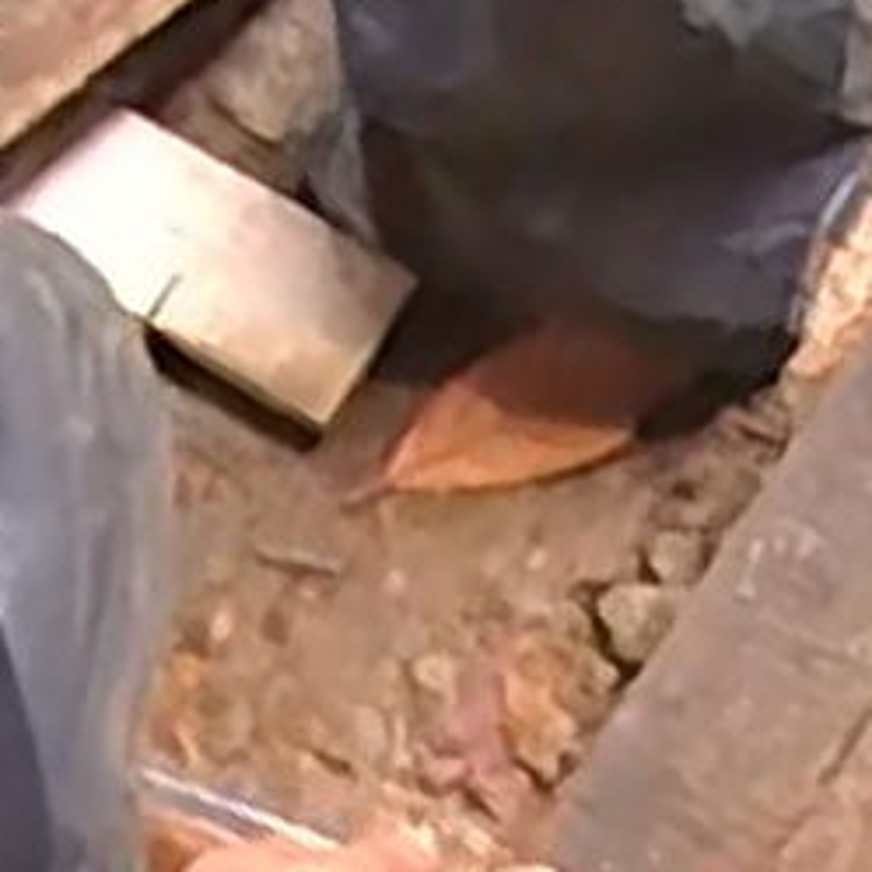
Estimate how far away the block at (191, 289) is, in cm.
82.7
